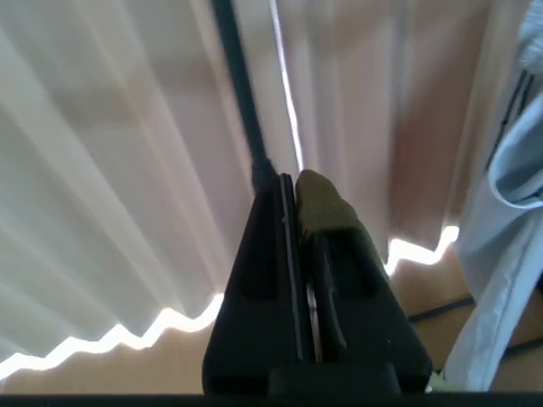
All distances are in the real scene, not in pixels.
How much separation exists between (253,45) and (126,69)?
21.5 cm

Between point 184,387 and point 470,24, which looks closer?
point 470,24

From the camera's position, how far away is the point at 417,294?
1.116 m

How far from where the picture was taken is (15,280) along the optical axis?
0.923 m

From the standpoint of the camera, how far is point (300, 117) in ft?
2.427

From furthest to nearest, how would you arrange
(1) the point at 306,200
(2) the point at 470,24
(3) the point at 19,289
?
1. (3) the point at 19,289
2. (2) the point at 470,24
3. (1) the point at 306,200

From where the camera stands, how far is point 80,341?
119.7 centimetres

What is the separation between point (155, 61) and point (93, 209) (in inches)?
15.08

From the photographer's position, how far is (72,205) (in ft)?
2.579

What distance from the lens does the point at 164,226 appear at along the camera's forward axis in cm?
88.5

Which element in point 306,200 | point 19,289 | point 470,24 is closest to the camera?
point 306,200

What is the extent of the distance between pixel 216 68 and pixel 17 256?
666 mm

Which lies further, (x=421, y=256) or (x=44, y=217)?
(x=421, y=256)

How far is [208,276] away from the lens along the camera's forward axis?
1.074 m

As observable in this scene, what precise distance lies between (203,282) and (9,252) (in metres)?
0.490

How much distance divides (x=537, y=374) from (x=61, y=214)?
1.223 meters

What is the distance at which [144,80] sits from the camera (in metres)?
0.615

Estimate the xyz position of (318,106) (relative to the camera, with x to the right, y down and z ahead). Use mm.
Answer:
(91, -190, 727)

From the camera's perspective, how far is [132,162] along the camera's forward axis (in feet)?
2.392

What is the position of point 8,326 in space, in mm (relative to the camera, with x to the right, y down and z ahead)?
(-768, 359, 1055)

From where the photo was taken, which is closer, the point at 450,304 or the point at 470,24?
the point at 470,24

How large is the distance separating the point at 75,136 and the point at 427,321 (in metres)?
1.011

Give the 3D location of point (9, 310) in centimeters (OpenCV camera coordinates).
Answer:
(-72.8, 29.7, 100.4)
